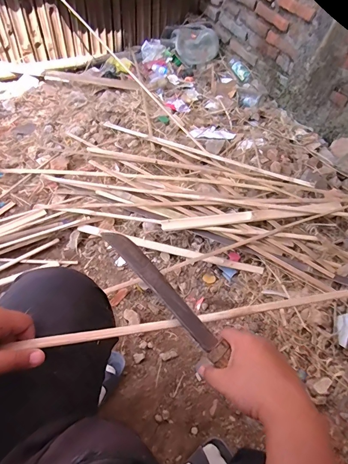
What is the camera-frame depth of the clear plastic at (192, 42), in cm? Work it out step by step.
Edges: (170, 38), (218, 38)
Actual span across the view ~ 24.2 cm
Apparent span = 218 - 170 = 48 px
Focal length ~ 320 px
Distance = focal length * actual span / apparent span = 320 * 24.2 / 48 = 161.3 cm
